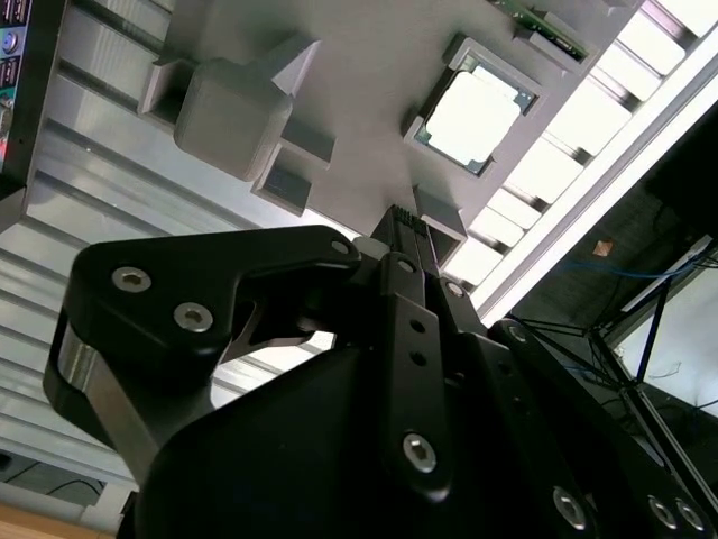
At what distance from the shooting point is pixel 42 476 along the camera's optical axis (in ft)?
3.02

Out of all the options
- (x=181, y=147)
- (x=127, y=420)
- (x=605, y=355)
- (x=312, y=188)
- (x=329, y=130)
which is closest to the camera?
(x=127, y=420)

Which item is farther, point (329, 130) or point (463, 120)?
point (329, 130)

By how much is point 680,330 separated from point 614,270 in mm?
240

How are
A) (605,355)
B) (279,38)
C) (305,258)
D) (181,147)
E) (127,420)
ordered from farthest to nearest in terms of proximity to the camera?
(605,355) → (279,38) → (181,147) → (305,258) → (127,420)

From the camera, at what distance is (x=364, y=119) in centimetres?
26.8

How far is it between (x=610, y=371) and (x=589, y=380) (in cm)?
34.1

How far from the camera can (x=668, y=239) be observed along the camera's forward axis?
1.25 meters

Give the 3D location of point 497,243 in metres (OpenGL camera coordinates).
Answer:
(0.101, 0.017, -0.322)

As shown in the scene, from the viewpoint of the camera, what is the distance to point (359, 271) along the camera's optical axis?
0.399 feet

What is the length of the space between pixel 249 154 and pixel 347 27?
144mm

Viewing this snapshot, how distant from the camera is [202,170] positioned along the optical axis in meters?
0.29

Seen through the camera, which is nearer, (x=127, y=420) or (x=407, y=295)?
(x=127, y=420)

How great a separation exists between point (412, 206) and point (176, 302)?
0.24 meters

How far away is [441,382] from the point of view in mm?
83

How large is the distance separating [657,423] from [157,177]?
122.3 cm

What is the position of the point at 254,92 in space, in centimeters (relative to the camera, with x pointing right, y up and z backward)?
(-3.1, 5.1, -13.0)

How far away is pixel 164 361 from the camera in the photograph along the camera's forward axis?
0.07 metres

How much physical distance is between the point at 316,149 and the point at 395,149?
2.14 inches

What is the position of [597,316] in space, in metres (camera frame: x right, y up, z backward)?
(0.777, -0.159, -1.430)

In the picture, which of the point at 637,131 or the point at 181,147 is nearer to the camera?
the point at 181,147

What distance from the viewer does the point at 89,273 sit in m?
0.07

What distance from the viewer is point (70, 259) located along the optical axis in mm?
331
